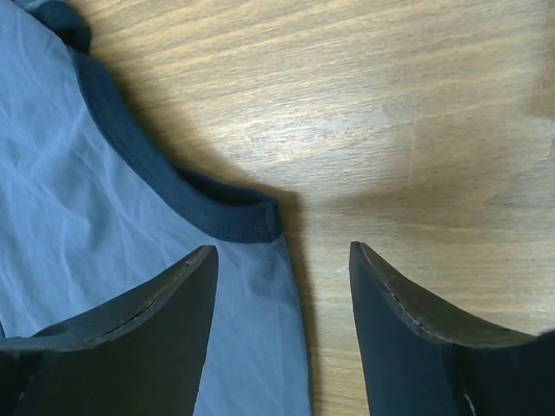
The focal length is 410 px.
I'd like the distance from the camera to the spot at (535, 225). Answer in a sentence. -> The spot at (535, 225) sits 15.0 centimeters from the camera.
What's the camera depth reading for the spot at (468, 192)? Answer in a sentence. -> Relative to the camera, the spot at (468, 192) sits at a depth of 15.9 centimeters.
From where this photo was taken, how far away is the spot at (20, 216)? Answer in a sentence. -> The spot at (20, 216) lies at roughly 29.0 centimeters from the camera.
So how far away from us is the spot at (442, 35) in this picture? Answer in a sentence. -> Judging by eye, the spot at (442, 35) is 14.9 centimeters from the camera.
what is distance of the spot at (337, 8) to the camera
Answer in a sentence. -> The distance from the camera to the spot at (337, 8) is 16.4 centimeters.
